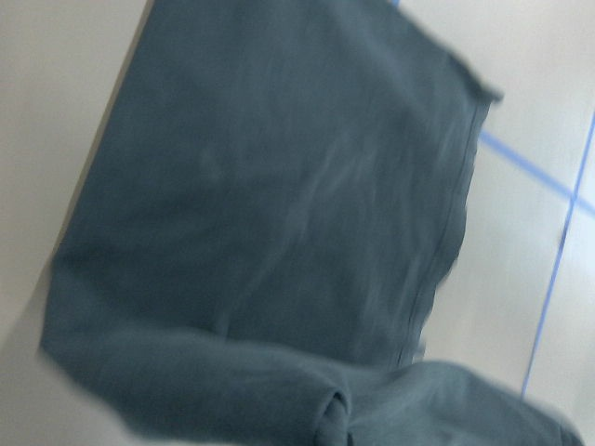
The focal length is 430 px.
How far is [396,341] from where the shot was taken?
407 mm

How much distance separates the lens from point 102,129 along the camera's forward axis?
0.289 meters

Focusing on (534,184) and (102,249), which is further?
(534,184)

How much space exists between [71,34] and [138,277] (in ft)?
0.544

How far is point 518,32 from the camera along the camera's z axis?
502 millimetres

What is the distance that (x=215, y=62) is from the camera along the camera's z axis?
34.4 centimetres

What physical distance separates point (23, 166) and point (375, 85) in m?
0.318

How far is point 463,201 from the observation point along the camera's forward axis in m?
0.452

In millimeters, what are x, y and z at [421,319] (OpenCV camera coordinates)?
(122, 93, 428)

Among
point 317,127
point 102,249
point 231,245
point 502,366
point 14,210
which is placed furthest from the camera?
point 502,366

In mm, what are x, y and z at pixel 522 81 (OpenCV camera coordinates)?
(261, -168, 502)

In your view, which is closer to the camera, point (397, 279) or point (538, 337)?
point (397, 279)

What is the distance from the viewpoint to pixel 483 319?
0.474m

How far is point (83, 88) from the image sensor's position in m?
0.284

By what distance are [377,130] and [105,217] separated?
28.0 centimetres

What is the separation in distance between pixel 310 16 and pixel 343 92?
0.076 meters

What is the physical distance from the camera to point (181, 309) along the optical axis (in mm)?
311

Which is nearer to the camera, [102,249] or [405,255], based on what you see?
[102,249]

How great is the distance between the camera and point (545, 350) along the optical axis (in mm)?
529

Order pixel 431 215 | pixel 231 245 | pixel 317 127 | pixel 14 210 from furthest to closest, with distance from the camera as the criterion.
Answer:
pixel 431 215 > pixel 317 127 > pixel 231 245 > pixel 14 210

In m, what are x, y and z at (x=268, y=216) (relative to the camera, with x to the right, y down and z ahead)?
(-0.024, -0.007, 0.346)

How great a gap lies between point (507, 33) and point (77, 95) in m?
0.457

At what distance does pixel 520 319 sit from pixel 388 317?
20.3 cm
